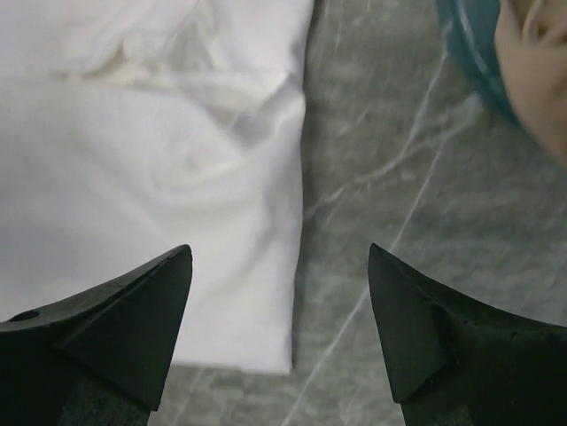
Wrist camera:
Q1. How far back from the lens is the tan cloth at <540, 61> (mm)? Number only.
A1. 118

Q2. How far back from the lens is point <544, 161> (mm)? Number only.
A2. 206

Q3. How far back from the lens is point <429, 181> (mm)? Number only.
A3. 219

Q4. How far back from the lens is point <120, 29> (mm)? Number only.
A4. 211

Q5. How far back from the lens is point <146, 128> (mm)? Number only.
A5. 221

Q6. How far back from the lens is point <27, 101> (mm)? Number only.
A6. 254

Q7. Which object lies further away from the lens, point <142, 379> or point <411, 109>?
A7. point <411, 109>

